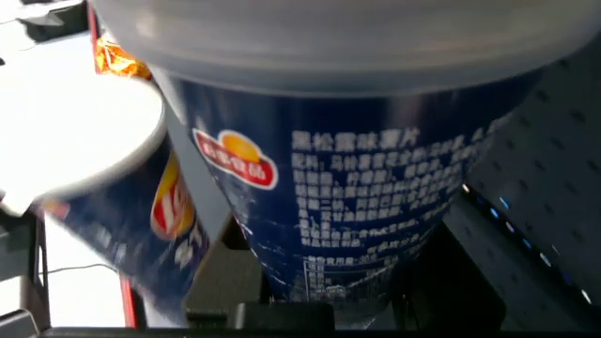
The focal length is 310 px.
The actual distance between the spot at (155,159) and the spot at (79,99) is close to 2 inches.
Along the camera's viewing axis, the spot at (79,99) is 6 inches out.
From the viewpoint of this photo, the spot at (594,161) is 8 inches away.
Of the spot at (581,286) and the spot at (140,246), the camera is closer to the spot at (140,246).
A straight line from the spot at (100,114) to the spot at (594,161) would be 12 inches long.
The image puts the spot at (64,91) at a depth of 6 inches.
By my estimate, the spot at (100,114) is 5 inches from the camera.
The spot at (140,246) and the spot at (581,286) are 13 inches apart.
